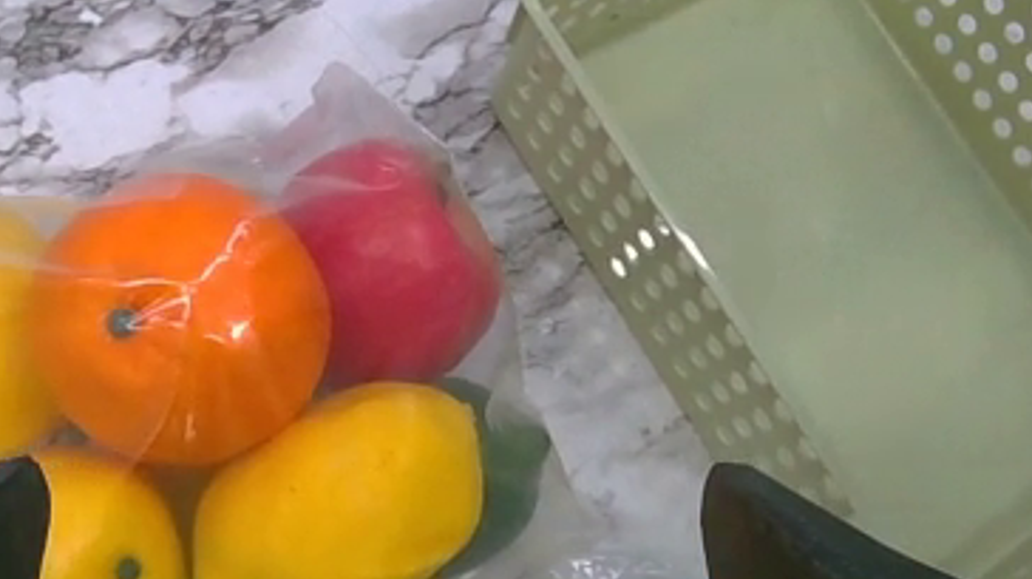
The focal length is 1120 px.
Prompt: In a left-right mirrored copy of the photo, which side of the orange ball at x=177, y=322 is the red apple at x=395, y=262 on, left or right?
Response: left

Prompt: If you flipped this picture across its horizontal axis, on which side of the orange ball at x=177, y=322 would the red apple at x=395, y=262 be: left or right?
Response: right

